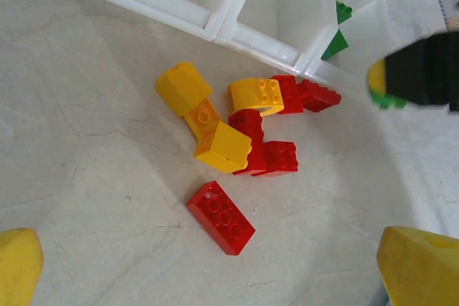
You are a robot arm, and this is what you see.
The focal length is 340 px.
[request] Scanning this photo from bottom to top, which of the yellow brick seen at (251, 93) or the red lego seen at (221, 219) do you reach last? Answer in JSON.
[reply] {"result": "the yellow brick"}
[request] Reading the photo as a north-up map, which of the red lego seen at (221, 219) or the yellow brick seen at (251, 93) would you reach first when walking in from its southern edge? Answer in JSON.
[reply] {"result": "the red lego"}
